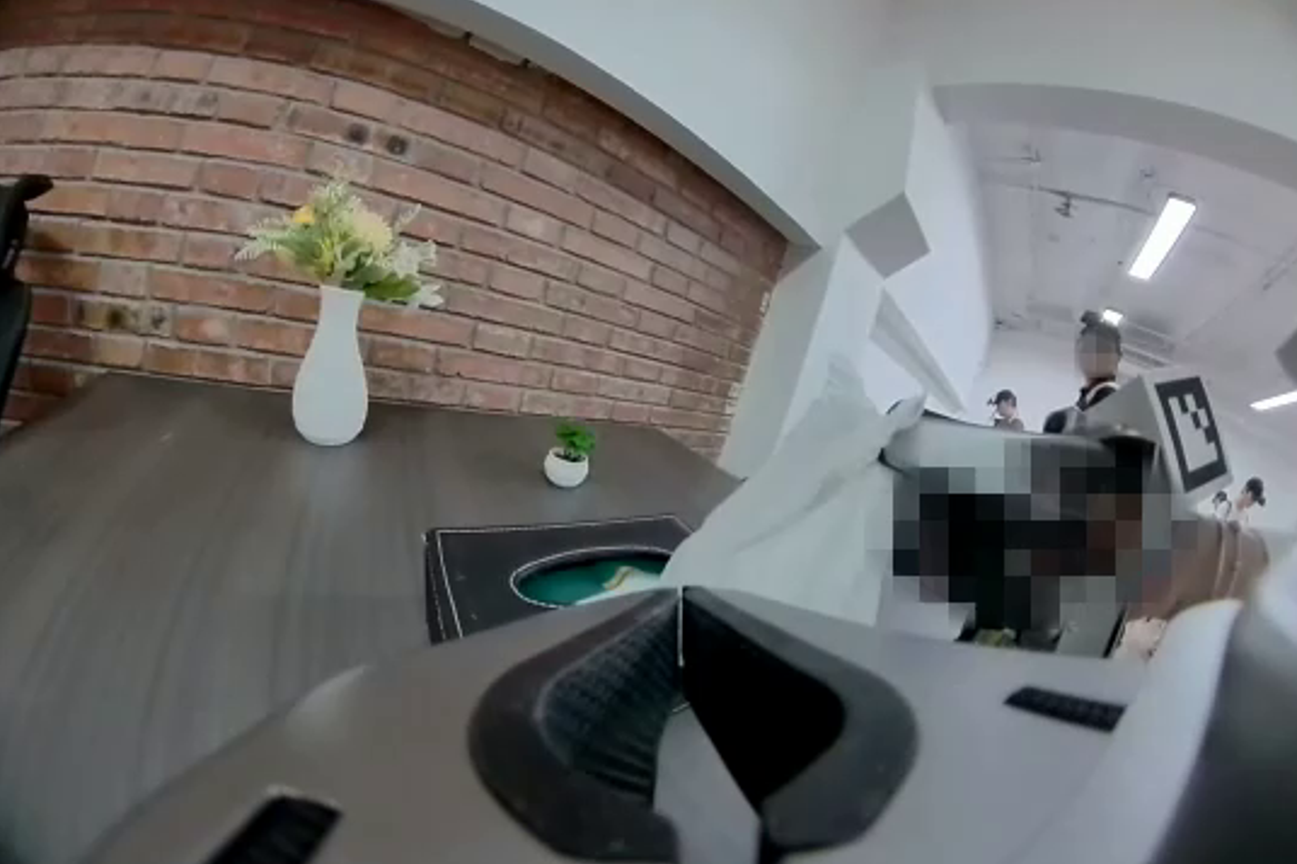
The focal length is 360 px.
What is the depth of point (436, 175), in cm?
50.1
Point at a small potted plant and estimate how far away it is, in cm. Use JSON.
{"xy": [567, 465], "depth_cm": 50.0}
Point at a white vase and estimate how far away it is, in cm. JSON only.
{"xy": [337, 376], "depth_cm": 37.0}
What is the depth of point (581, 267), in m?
0.740
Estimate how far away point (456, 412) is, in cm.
64.6
